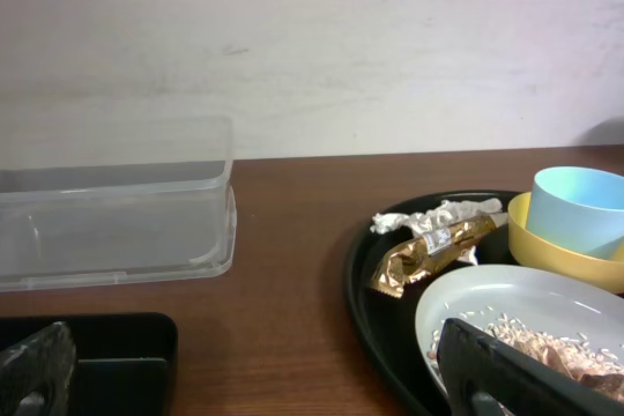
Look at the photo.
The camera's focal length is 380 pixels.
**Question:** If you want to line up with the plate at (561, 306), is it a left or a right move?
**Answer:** right

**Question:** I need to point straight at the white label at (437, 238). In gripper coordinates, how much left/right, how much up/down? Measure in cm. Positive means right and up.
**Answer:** (16.7, -10.8)

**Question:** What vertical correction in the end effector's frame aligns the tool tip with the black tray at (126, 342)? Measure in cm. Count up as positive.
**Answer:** -14.4

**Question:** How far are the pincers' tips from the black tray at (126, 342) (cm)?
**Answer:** 22.4

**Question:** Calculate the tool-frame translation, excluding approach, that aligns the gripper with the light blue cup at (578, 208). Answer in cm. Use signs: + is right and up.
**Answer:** (25.5, -5.8)

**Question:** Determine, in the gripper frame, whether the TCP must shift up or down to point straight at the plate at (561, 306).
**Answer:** down

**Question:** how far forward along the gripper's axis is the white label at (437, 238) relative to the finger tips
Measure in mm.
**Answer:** 234

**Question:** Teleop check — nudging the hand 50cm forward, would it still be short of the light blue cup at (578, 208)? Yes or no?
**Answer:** no

